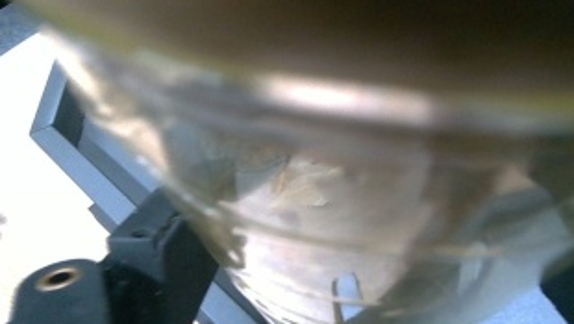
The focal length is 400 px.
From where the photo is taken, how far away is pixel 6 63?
1.400ft

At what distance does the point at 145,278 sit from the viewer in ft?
0.236

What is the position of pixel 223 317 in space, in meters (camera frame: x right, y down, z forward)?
(-0.021, 0.053, 0.142)

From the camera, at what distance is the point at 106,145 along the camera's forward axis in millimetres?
205

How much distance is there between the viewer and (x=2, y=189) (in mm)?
358

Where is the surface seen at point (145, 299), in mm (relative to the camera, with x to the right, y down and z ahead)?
(-24, 24, 73)

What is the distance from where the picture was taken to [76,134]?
0.664ft

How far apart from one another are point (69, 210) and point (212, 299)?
25.0 centimetres

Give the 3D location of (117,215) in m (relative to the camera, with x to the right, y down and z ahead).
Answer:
(-0.067, 0.021, 0.168)

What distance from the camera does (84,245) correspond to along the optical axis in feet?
1.065

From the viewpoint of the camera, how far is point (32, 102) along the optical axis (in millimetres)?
399

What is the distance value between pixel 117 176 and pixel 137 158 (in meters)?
0.017

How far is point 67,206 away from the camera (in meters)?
0.343

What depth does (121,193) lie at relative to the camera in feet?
0.569
